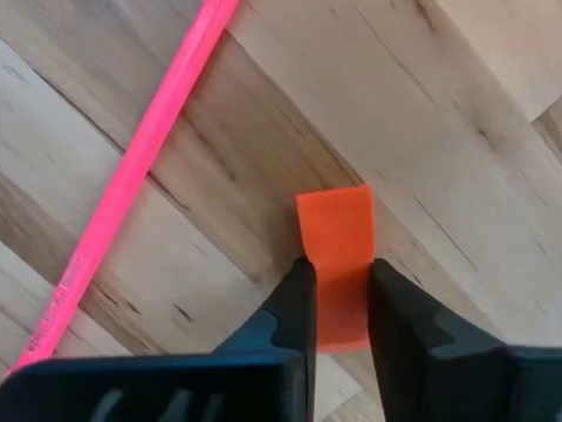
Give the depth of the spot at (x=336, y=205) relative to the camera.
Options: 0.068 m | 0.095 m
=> 0.095 m
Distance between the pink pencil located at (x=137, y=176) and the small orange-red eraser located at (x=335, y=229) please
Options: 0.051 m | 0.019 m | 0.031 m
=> 0.051 m
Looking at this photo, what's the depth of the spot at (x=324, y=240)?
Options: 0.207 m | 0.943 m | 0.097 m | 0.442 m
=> 0.097 m
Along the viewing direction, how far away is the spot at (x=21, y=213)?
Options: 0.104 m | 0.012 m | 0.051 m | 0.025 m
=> 0.104 m
